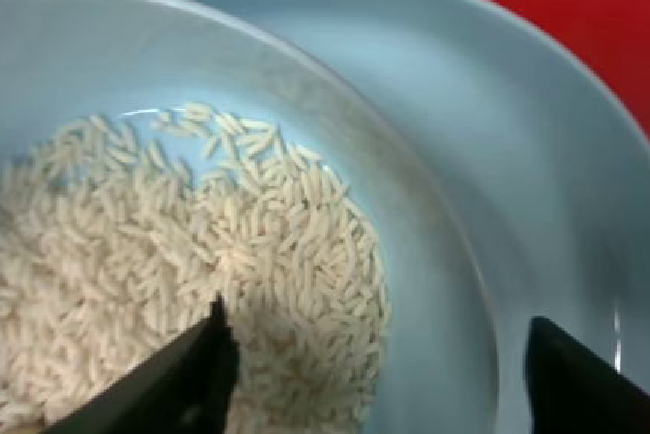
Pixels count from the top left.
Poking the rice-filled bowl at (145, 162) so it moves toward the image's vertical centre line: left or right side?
left
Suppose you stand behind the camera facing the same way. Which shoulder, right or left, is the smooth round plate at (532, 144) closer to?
right
